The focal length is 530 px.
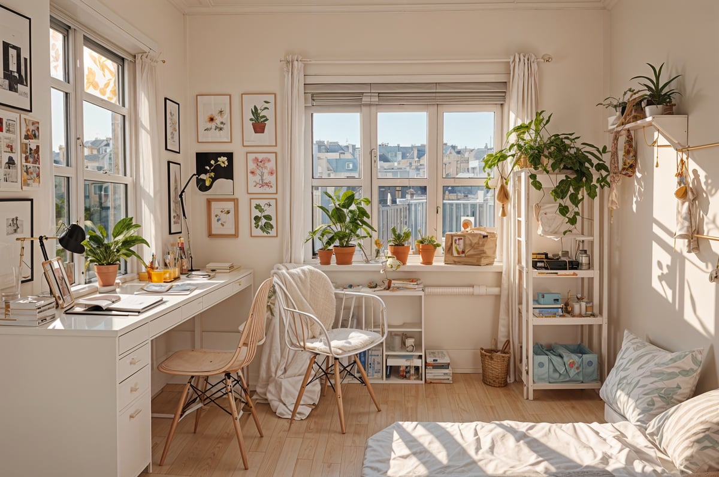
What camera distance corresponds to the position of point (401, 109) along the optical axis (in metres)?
4.14

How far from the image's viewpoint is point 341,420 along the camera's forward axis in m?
3.10

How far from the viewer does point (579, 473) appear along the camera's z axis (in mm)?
1895

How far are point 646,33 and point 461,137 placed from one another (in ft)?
4.60

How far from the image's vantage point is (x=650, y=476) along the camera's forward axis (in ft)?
6.11

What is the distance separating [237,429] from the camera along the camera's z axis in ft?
8.78

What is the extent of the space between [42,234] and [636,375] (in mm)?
3072

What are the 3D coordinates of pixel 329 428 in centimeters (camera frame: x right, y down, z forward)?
(-18, 114, 316)

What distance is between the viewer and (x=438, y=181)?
4164mm

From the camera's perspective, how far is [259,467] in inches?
106

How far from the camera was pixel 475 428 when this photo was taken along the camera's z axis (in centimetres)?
230

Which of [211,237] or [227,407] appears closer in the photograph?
[227,407]

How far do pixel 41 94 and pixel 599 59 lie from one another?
3.62 m

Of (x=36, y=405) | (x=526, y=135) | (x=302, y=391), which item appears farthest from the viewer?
(x=526, y=135)

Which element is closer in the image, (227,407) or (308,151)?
(227,407)

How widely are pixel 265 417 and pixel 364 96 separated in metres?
2.42

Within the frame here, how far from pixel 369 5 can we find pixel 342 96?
2.25 feet

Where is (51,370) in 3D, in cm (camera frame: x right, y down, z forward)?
(-126, 54, 216)

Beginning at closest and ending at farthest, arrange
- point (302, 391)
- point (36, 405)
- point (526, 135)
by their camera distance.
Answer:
point (36, 405)
point (302, 391)
point (526, 135)

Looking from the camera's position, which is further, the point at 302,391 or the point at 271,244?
the point at 271,244

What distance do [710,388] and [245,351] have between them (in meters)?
2.38

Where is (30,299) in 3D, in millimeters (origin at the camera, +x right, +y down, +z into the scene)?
(-1384, 256, 2227)

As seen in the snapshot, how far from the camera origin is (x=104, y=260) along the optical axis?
293 centimetres
